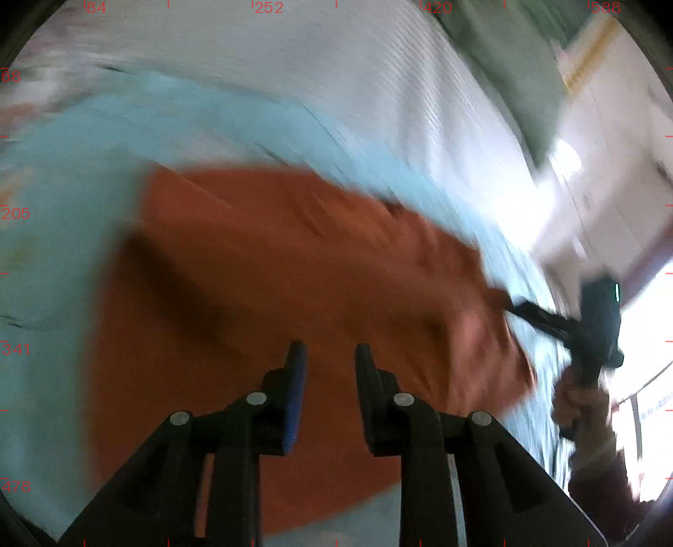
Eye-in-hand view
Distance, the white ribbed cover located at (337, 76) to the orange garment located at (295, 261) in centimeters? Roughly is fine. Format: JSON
{"result_cm": 35}
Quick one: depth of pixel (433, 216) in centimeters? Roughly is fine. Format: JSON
{"result_cm": 41}
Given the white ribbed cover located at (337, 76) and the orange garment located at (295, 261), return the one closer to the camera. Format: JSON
{"result": "orange garment"}
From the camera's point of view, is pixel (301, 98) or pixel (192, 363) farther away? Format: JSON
{"result": "pixel (301, 98)"}
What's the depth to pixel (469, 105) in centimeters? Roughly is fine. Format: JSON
{"result_cm": 38}
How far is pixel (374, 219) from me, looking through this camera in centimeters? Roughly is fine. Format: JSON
{"result_cm": 29}
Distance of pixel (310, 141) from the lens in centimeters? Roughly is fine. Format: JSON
{"result_cm": 32}
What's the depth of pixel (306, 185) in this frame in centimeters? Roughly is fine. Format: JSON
{"result_cm": 25}
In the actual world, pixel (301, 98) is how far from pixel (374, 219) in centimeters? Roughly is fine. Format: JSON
{"result_cm": 25}
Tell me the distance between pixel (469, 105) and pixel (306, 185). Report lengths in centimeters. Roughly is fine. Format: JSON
{"result_cm": 42}
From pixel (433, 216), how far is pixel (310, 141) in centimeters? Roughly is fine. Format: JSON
{"result_cm": 24}
